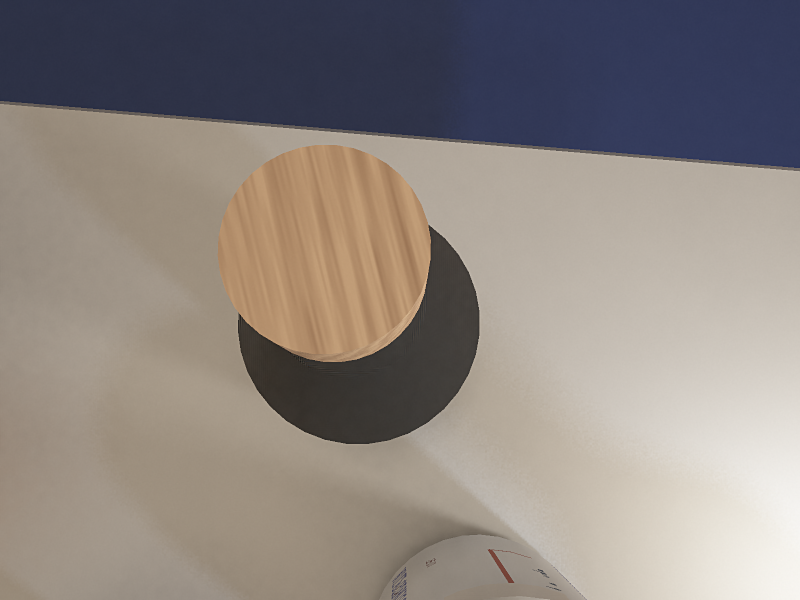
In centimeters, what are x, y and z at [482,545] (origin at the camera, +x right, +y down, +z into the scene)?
(2.9, 8.7, 30.6)

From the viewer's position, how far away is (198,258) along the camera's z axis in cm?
35.6

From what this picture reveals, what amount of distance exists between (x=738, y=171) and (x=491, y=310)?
0.391ft

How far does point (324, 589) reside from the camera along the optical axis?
13.29 inches

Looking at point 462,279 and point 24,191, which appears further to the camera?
point 24,191

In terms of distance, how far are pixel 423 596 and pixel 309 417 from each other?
0.084 metres

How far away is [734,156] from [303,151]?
1033 mm

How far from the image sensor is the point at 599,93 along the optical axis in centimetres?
106.4

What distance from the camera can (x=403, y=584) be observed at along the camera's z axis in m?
0.294

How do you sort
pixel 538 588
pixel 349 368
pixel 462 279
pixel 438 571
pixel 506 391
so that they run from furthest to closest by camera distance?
pixel 506 391, pixel 438 571, pixel 538 588, pixel 462 279, pixel 349 368

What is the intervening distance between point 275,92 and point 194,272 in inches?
29.76

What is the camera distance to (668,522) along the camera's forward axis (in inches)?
13.40

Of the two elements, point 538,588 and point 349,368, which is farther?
point 538,588

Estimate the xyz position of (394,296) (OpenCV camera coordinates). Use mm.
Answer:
(-1, 0, 120)

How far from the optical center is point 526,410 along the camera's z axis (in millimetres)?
347

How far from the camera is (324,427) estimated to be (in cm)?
20.1

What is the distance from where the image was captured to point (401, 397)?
188 mm
